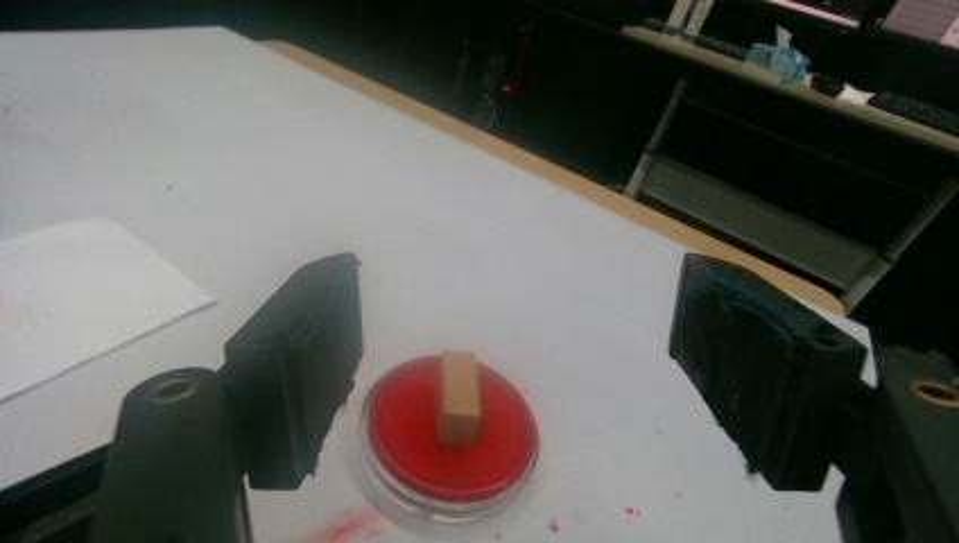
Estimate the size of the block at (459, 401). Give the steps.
Actual span ≈ 4.0 cm
Opposite edges: (459, 351), (459, 446)
Span in the image = 446 - 351 = 95 px
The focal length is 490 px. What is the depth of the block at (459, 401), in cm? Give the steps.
Depth = focal length × actual span / span in the image = 490 × 4.0 / 95 = 20.6 cm
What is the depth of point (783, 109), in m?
1.044
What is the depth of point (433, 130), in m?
0.525
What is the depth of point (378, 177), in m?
0.412
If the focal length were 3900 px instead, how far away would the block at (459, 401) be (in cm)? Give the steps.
Depth = focal length × actual span / span in the image = 3900 × 4.0 / 95 = 164.2 cm
